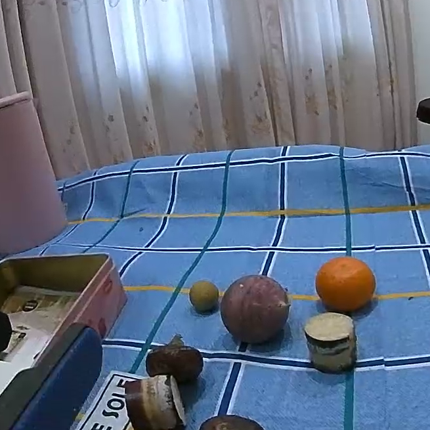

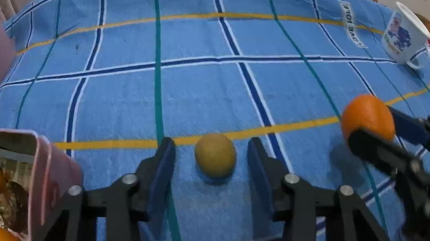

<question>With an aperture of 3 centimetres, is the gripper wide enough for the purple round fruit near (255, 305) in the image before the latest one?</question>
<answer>no</answer>
